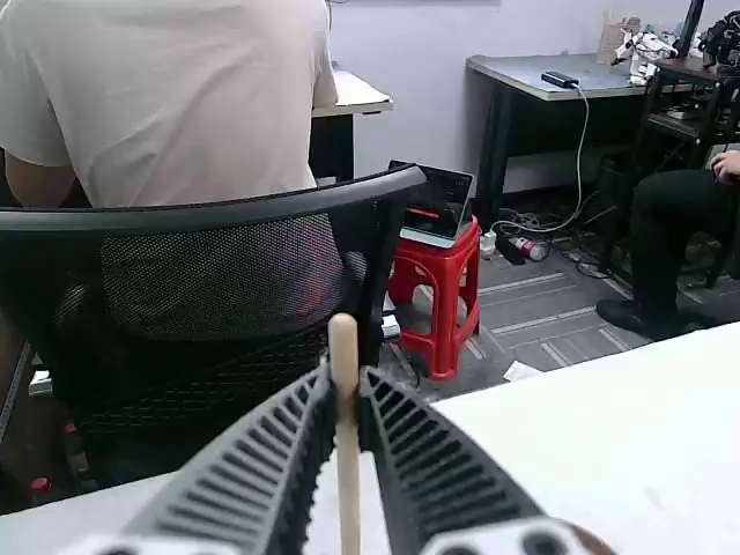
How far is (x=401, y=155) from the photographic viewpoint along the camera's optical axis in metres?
2.179

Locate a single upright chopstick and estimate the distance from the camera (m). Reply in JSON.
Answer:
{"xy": [345, 346], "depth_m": 0.123}

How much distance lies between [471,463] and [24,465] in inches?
54.42

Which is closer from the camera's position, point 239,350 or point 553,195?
point 239,350

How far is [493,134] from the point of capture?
2105 millimetres

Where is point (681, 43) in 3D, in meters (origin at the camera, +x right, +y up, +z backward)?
(1.041, 0.791, -1.749)

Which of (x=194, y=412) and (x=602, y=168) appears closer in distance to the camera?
(x=194, y=412)

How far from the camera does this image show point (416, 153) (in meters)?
2.196

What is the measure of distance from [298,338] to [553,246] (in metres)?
1.784

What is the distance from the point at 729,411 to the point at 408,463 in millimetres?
581

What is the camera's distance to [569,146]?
7.214 feet

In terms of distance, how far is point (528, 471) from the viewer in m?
0.476

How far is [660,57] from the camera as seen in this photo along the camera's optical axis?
71.54 inches

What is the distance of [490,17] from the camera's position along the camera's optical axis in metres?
2.014

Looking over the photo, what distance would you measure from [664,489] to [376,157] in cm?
184.1

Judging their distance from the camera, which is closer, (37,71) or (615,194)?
(37,71)

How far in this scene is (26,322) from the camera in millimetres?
614

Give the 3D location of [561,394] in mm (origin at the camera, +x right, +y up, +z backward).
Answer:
(202, -123, -556)
